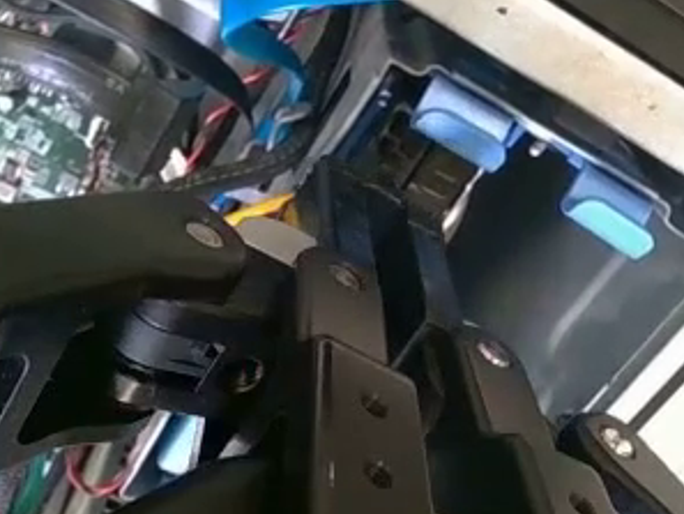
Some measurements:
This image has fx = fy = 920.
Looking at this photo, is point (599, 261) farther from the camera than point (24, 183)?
no
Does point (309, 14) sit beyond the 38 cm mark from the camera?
no
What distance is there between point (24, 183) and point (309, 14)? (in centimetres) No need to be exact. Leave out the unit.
15
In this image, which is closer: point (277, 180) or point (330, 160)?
point (330, 160)
